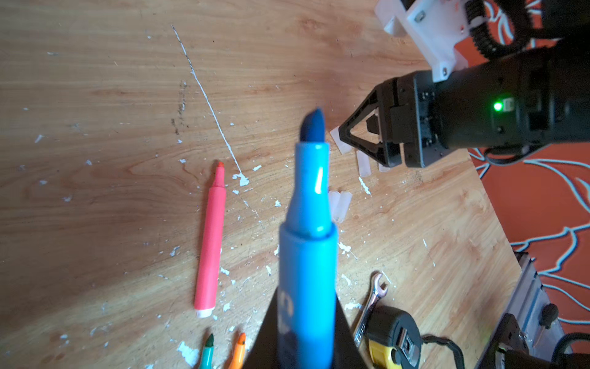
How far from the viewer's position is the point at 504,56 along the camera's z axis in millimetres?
141

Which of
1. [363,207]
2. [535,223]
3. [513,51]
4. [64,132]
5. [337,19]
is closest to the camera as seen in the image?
[513,51]

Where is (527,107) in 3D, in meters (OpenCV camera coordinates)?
(0.137, -0.039, 0.125)

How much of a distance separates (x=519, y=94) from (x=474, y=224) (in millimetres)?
392

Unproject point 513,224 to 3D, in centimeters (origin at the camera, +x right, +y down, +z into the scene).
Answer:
(54.5, 11.4, 52.9)

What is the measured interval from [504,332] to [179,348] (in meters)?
0.51

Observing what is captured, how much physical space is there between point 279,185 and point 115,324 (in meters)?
0.17

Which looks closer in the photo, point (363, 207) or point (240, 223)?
point (240, 223)

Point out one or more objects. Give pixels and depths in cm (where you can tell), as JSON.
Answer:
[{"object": "pink pen", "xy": [210, 246], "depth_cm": 17.8}, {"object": "blue pen", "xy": [308, 243]}]

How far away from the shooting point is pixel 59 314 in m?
0.14

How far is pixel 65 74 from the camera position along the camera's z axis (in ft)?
0.56

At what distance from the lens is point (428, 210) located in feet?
1.17

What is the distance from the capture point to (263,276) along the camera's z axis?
0.20 metres

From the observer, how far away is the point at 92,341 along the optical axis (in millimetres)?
139

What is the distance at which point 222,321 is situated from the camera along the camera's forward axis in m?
0.18

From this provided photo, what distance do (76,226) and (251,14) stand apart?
291 millimetres

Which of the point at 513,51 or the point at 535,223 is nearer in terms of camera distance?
the point at 513,51

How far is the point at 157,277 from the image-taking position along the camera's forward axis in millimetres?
164
